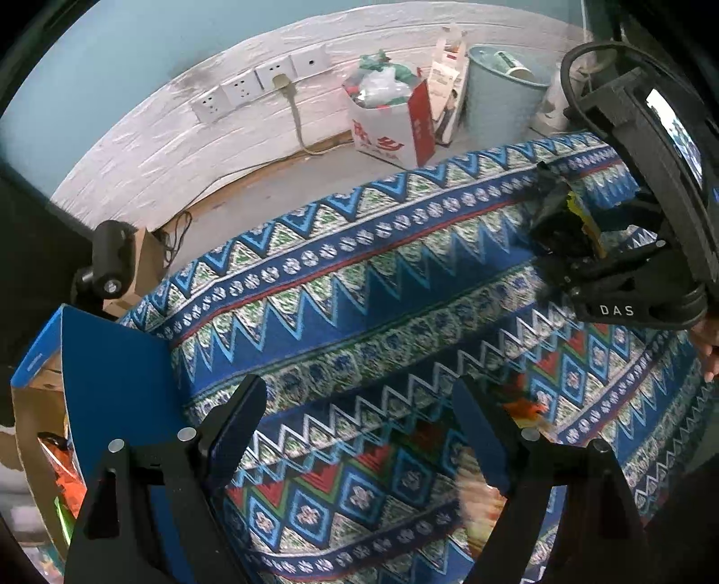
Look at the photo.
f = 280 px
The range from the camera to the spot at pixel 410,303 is 17 centimetres.
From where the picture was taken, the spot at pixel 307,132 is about 59 centimetres away.
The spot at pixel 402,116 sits 41 centimetres from the camera.
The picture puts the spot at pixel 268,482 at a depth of 13 centimetres.
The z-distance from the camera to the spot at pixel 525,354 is 15 centimetres.
